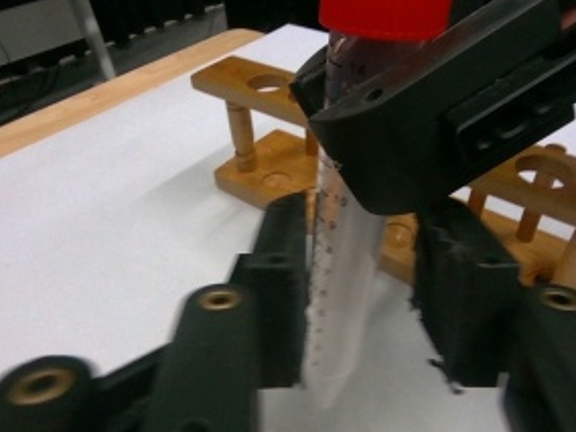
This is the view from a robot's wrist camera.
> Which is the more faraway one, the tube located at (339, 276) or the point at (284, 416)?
The point at (284, 416) lies farther out.
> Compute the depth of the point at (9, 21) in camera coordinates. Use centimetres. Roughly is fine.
Approximately 150 cm.
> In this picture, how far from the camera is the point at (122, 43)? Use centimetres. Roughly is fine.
Looks like 221 cm.
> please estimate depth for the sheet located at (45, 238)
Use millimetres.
That's 296 mm.
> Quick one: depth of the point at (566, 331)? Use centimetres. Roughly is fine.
6 cm, roughly.
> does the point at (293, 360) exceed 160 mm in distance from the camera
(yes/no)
no
